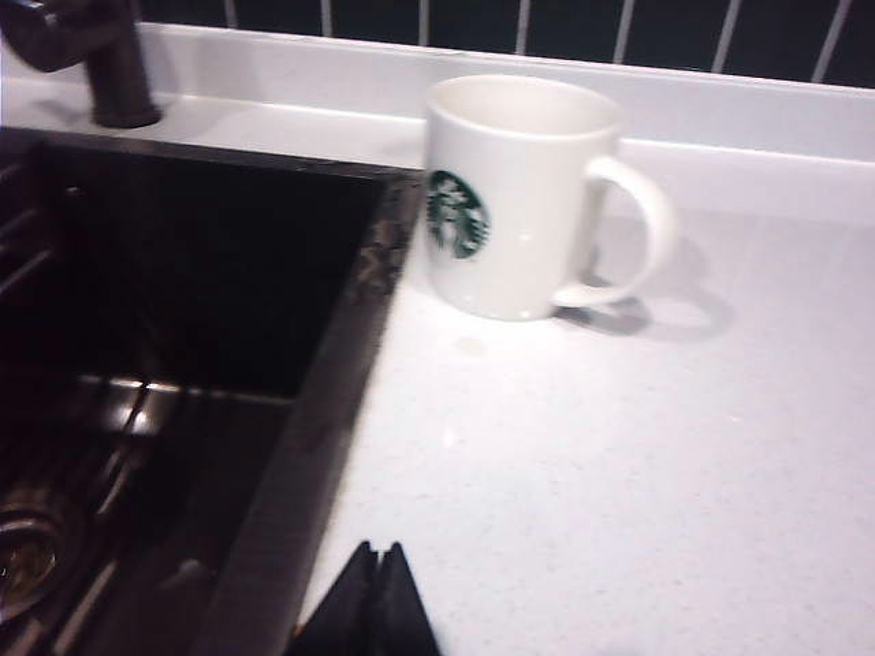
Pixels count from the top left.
The mug width in millimeters?
Answer:
101
i need the depth for the mug
Report lengths in millimeters.
Answer:
251
